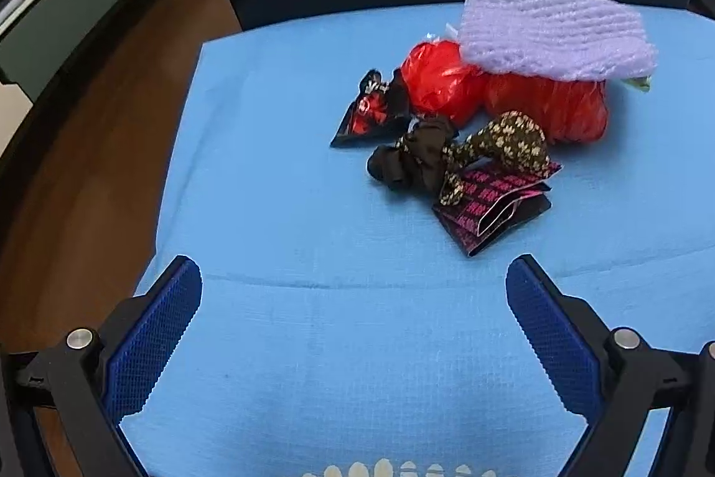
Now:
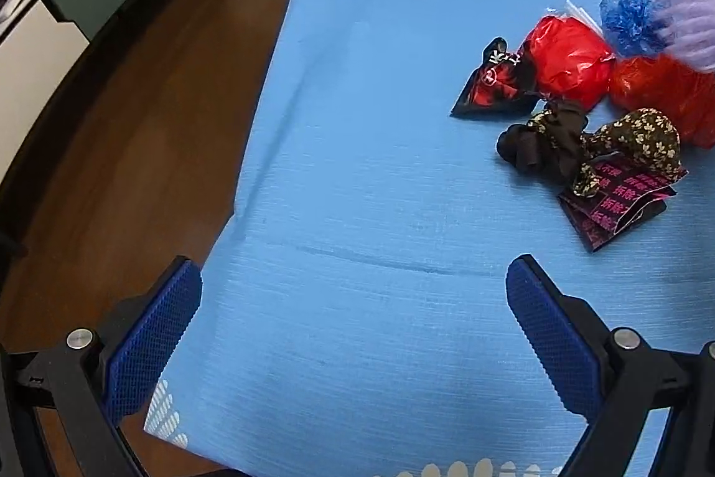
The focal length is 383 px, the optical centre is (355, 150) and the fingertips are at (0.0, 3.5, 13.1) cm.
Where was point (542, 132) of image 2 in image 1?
[406, 150]
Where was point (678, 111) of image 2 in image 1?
[543, 110]
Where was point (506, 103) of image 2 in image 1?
[379, 128]
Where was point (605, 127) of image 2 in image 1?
[470, 136]
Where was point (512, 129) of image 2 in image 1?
[378, 151]
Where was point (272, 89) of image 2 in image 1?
[182, 140]
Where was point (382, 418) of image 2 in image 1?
[278, 424]
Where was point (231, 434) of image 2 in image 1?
[153, 445]
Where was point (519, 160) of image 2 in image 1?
[386, 178]
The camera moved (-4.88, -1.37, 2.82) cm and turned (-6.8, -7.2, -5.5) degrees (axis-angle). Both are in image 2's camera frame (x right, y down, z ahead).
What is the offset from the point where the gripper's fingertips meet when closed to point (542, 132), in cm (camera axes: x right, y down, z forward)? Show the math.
In image 1: (406, 150)
Lens distortion: too large to triangulate
Depth by eye ≈ 21.0 cm
Right of the camera ≈ 11.2 cm
Down from the camera ≈ -1.1 cm
Offset = (right, down, depth) - fingertips = (11.2, -1.1, 21.0) - (0.0, 3.5, 13.1) = (11.2, -4.6, 7.9) cm
Between the fingers? no
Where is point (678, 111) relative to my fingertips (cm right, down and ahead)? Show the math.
In image 1: (543, 110)
Lens distortion: too large to triangulate
Depth by eye ≈ 18.0 cm
Right of the camera ≈ 20.8 cm
Down from the camera ≈ -2.5 cm
Offset = (right, down, depth) - fingertips = (20.8, -2.5, 18.0) - (0.0, 3.5, 13.1) = (20.8, -6.0, 4.9) cm
Between the fingers? no
